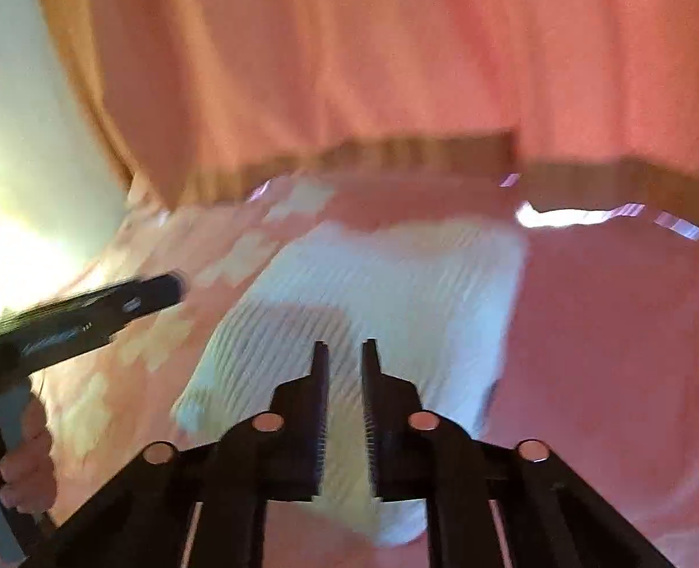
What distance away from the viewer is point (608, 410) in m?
0.186

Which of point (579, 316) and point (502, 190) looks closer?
point (579, 316)

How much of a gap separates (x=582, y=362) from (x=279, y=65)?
0.492 metres

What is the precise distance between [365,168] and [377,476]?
433mm

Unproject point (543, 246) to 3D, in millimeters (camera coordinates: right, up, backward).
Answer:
(189, 35, -308)

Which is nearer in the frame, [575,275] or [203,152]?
[575,275]

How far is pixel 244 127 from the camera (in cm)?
50.2

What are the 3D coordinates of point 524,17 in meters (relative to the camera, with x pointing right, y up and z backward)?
(0.171, 0.254, -0.238)

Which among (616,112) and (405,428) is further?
(616,112)

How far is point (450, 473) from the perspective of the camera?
64 mm

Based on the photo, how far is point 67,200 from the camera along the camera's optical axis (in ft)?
1.935

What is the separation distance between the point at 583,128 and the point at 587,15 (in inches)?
5.04

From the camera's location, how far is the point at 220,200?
58.5cm

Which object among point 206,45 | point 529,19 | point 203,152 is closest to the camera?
point 529,19

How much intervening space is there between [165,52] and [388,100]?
0.362 m

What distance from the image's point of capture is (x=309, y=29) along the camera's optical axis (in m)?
0.373

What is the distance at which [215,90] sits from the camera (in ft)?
1.514

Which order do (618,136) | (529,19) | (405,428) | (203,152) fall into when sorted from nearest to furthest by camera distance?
(405,428) < (529,19) < (618,136) < (203,152)

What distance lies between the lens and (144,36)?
0.376 meters

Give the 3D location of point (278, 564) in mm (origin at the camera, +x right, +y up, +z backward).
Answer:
(-47, -193, -183)

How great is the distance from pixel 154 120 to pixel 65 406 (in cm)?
46.8

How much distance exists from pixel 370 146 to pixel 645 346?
1.423ft

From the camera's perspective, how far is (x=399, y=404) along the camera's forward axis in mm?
91
